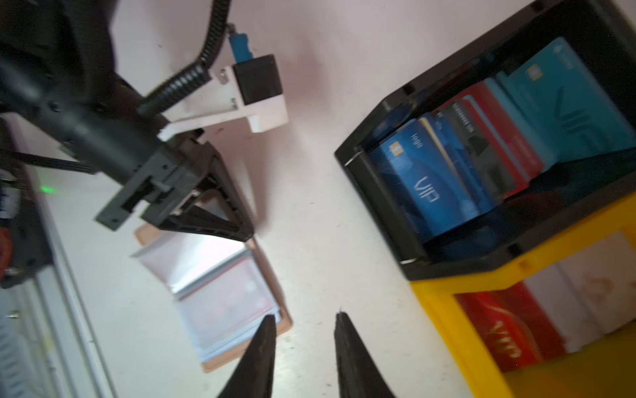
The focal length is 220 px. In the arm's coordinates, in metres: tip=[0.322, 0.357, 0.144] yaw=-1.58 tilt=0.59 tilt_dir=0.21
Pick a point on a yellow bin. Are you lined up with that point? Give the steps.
Yellow bin: pixel (447, 310)
Where the gripper would land: (321, 266)
Gap right in the picture ≈ 0.097 m
Gap up in the picture ≈ -0.021 m
Picture right, in the arm's axes = (cos(yaw), sin(yaw)) = (cos(-1.58), sin(-1.58)) = (-0.009, -1.000)
Picture up, in the arm's axes = (-sin(yaw), cos(yaw)) = (1.000, -0.009)
Move = gap right × picture right + gap up × picture up = 0.097 × (-0.009, -1.000) + (-0.021) × (1.000, -0.009) = (-0.022, -0.097) m
New position = tip + move = (0.322, 0.357) + (-0.022, -0.097) = (0.300, 0.260) m
Length of the move = √((-0.022)² + (-0.097)²) = 0.099 m
Lined up (within 0.02 m)? 0.099 ≥ 0.02, so no
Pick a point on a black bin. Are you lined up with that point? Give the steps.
Black bin: pixel (457, 254)
Where the gripper would land: (321, 266)
Gap right in the picture ≈ 0.099 m
Gap up in the picture ≈ 0.019 m
Picture right, in the arm's axes = (cos(yaw), sin(yaw)) = (cos(-1.58), sin(-1.58)) = (-0.009, -1.000)
Picture up, in the arm's axes = (-sin(yaw), cos(yaw)) = (1.000, -0.009)
Move = gap right × picture right + gap up × picture up = 0.099 × (-0.009, -1.000) + 0.019 × (1.000, -0.009) = (0.018, -0.099) m
New position = tip + move = (0.322, 0.357) + (0.018, -0.099) = (0.340, 0.258) m
Length of the move = √(0.018² + (-0.099)²) = 0.101 m
Lined up (within 0.02 m)? 0.101 ≥ 0.02, so no
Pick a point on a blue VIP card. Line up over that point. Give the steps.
Blue VIP card: pixel (427, 185)
Where the gripper would land: (321, 266)
Gap right in the picture ≈ 0.094 m
Gap up in the picture ≈ 0.070 m
Picture right, in the arm's axes = (cos(yaw), sin(yaw)) = (cos(-1.58), sin(-1.58)) = (-0.009, -1.000)
Picture up, in the arm's axes = (-sin(yaw), cos(yaw)) = (1.000, -0.009)
Move = gap right × picture right + gap up × picture up = 0.094 × (-0.009, -1.000) + 0.070 × (1.000, -0.009) = (0.069, -0.095) m
New position = tip + move = (0.322, 0.357) + (0.069, -0.095) = (0.391, 0.262) m
Length of the move = √(0.069² + (-0.095)²) = 0.117 m
Lined up before moving (within 0.02 m)? 0.117 ≥ 0.02, so no
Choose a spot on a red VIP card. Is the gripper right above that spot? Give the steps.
Red VIP card: pixel (502, 334)
Where the gripper would land: (321, 266)
Gap right in the picture ≈ 0.152 m
Gap up in the picture ≈ -0.047 m
Picture right, in the arm's axes = (cos(yaw), sin(yaw)) = (cos(-1.58), sin(-1.58)) = (-0.009, -1.000)
Picture up, in the arm's axes = (-sin(yaw), cos(yaw)) = (1.000, -0.009)
Move = gap right × picture right + gap up × picture up = 0.152 × (-0.009, -1.000) + (-0.047) × (1.000, -0.009) = (-0.048, -0.152) m
New position = tip + move = (0.322, 0.357) + (-0.048, -0.152) = (0.274, 0.205) m
Length of the move = √((-0.048)² + (-0.152)²) = 0.159 m
Lined up (within 0.02 m)? 0.159 ≥ 0.02, so no
